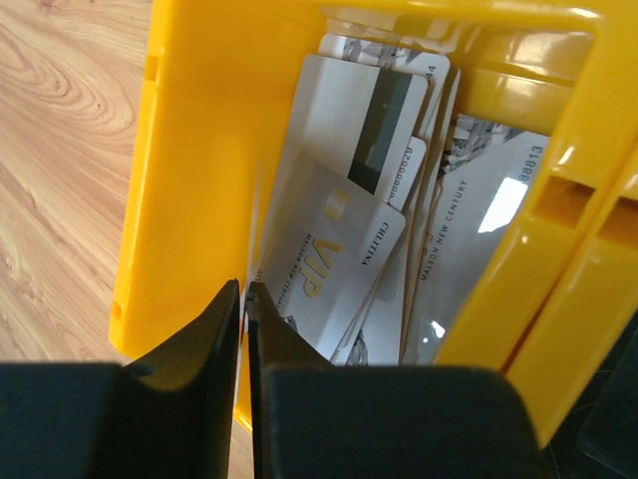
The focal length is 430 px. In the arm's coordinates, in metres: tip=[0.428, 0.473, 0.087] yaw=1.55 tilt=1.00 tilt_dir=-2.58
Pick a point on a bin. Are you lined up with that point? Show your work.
Bin: at (567, 62)
Where the gripper would land if lowered vertically: (303, 279)
Gap right in the picture: about 0.086 m
Gap up in the picture: about 0.070 m
Picture right, in the arm's axes = (cos(yaw), sin(yaw)) = (cos(1.55), sin(1.55)) = (0.021, 1.000)
Picture up, in the arm's axes = (-sin(yaw), cos(yaw)) = (-1.000, 0.021)
Move = gap right * picture right + gap up * picture up = 0.086 * (0.021, 1.000) + 0.070 * (-1.000, 0.021) = (-0.068, 0.087) m
Goal = tip + move = (0.428, 0.473) + (-0.068, 0.087) = (0.360, 0.560) m
Distance to move = sqrt((-0.068)^2 + 0.087^2) = 0.110 m
Lined up (within 0.02 m)? 0.110 >= 0.02, so no
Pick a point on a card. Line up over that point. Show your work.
Card: at (339, 229)
Where the gripper would land if lowered vertically: (303, 279)
Gap right in the picture: about 0.018 m
Gap up in the picture: about 0.021 m
Picture right, in the arm's axes = (cos(yaw), sin(yaw)) = (cos(1.55), sin(1.55)) = (0.021, 1.000)
Picture up, in the arm's axes = (-sin(yaw), cos(yaw)) = (-1.000, 0.021)
Move = gap right * picture right + gap up * picture up = 0.018 * (0.021, 1.000) + 0.021 * (-1.000, 0.021) = (-0.021, 0.018) m
Goal = tip + move = (0.428, 0.473) + (-0.021, 0.018) = (0.407, 0.491) m
Distance to move = sqrt((-0.021)^2 + 0.018^2) = 0.028 m
Lined up before moving (within 0.02 m)? 0.028 >= 0.02, so no
